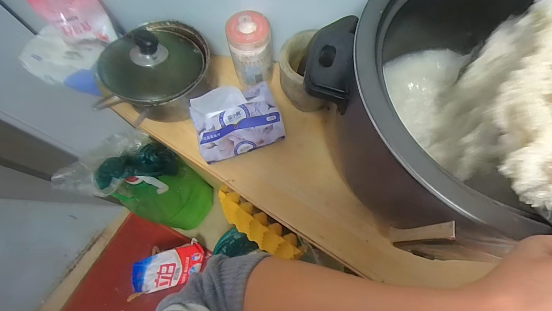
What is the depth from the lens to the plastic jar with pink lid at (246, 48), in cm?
48.5
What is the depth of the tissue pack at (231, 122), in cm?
46.9
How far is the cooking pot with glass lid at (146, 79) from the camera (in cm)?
47.3
